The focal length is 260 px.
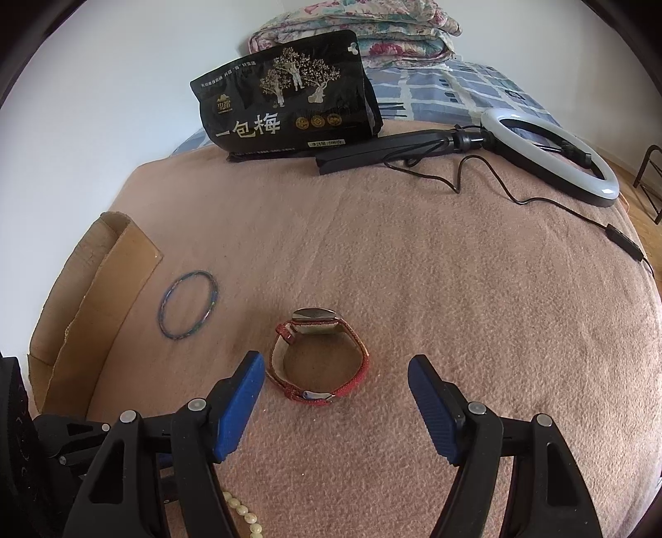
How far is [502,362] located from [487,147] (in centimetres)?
27.1

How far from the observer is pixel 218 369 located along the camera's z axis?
0.166 metres

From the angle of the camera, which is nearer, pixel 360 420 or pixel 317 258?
pixel 360 420

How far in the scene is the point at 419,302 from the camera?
0.542 ft

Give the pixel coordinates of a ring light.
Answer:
[555,149]

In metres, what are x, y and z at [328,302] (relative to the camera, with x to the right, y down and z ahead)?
(-0.004, 0.010, 0.179)

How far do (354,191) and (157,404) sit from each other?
26.5cm

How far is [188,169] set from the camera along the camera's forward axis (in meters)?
0.366

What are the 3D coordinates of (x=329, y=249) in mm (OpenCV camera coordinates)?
(-3, -31, 204)

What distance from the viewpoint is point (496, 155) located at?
0.793ft

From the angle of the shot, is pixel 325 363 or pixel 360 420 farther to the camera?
pixel 325 363

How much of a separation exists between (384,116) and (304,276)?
0.351m

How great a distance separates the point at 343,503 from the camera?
0.349 ft

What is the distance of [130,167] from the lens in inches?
16.84

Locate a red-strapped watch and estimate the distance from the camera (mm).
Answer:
(320,360), 157 mm

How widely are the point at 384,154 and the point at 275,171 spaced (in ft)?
0.441

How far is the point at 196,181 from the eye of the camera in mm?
331

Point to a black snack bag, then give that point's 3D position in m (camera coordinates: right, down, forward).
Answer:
(286, 99), at (-0.054, -0.217, 0.230)

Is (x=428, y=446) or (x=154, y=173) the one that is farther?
(x=154, y=173)

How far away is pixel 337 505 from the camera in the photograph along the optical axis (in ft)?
0.348
